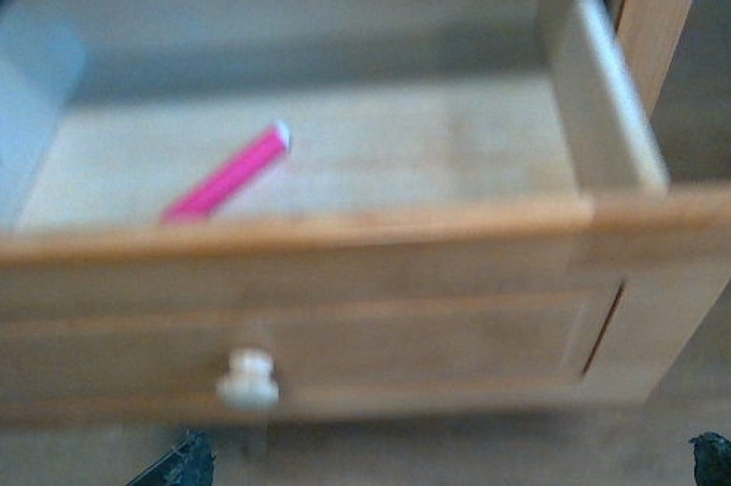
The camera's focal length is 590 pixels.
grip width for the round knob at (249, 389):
0.9in
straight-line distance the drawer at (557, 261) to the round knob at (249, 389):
5.1in
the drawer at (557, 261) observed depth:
8.0in
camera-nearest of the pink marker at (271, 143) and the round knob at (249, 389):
the round knob
